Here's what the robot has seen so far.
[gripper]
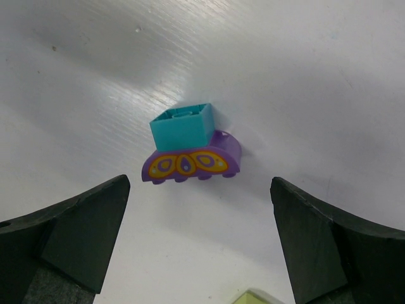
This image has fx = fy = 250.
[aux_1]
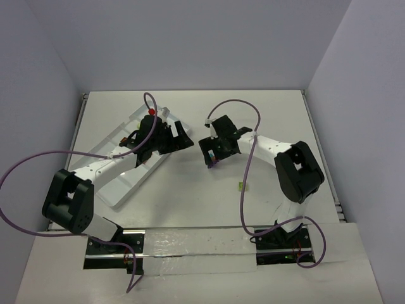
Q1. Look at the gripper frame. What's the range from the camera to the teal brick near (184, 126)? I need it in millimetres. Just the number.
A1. 139

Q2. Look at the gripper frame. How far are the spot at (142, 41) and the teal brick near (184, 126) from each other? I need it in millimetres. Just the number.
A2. 63

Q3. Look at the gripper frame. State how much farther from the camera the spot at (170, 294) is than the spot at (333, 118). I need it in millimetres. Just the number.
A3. 87

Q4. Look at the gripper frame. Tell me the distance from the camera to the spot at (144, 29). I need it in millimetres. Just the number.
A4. 151

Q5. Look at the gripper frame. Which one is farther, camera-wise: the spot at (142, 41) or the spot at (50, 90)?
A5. spot at (50, 90)

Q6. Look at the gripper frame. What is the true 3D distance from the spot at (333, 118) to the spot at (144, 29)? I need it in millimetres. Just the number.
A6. 128

